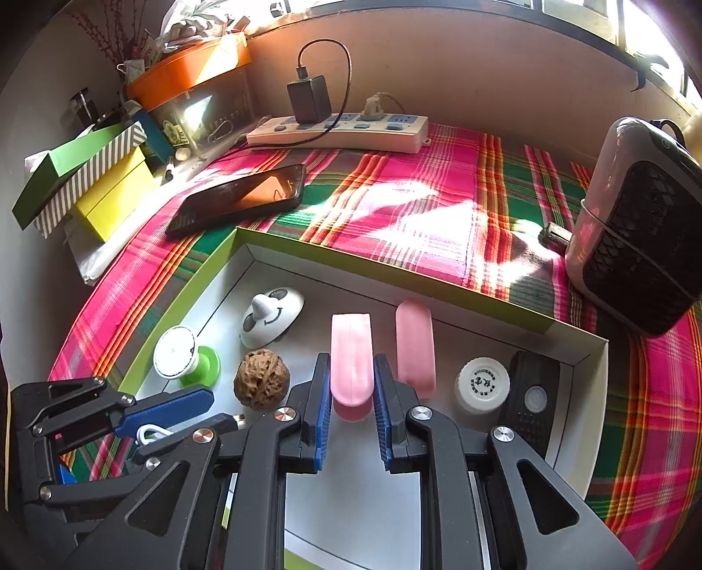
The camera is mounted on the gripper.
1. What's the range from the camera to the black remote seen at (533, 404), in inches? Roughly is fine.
4 in
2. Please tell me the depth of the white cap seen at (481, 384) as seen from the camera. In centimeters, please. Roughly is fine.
11 cm
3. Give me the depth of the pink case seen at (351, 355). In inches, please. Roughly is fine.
4 in
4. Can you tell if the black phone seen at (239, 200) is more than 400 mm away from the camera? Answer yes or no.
No
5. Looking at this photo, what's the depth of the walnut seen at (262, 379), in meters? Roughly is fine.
0.12 m
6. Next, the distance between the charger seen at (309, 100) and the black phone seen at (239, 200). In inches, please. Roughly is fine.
7 in
